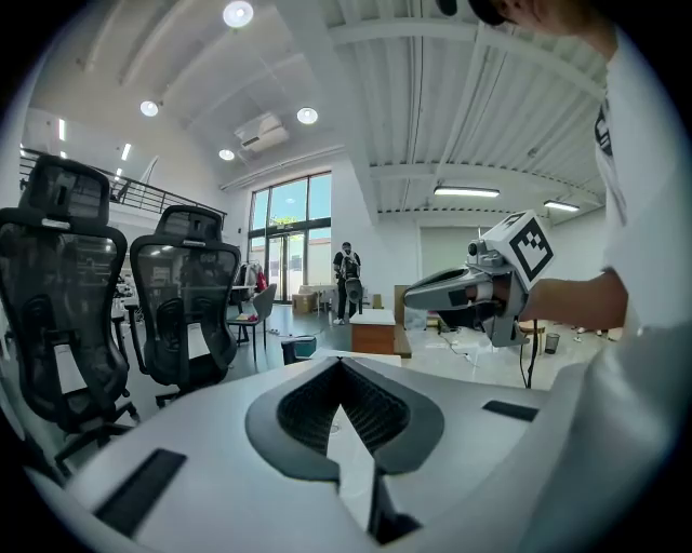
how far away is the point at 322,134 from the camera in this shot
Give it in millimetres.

I'd estimate 3854 millimetres.

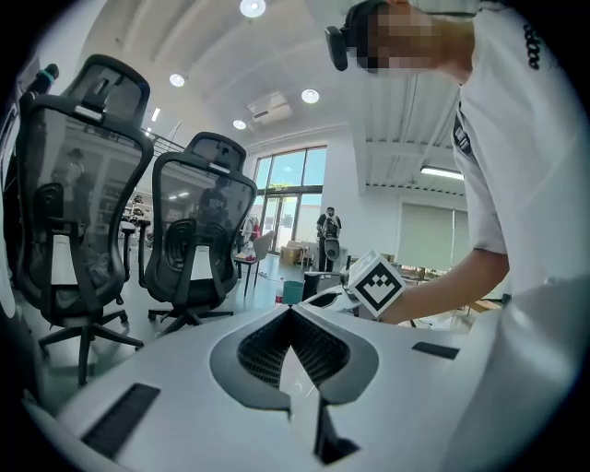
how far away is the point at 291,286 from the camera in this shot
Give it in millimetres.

I'd estimate 1333 millimetres.

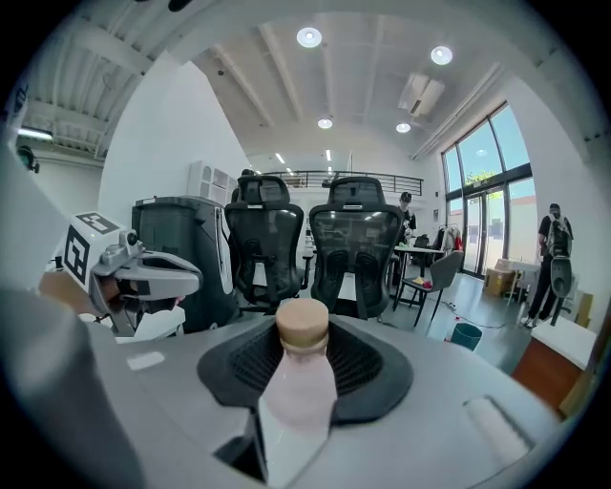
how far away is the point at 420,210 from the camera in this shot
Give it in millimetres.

I'd estimate 5014 millimetres.

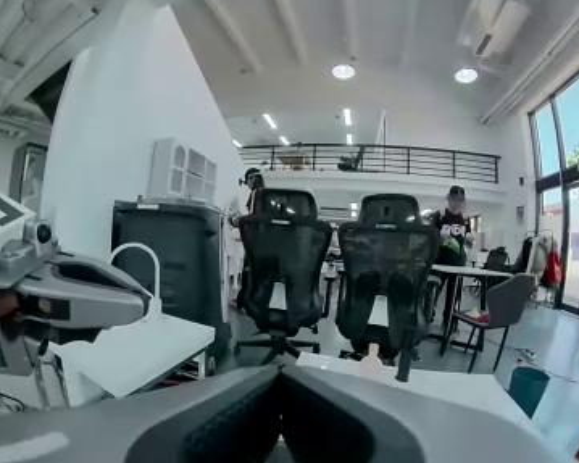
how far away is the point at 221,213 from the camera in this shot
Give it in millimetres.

I'd estimate 1501 millimetres.

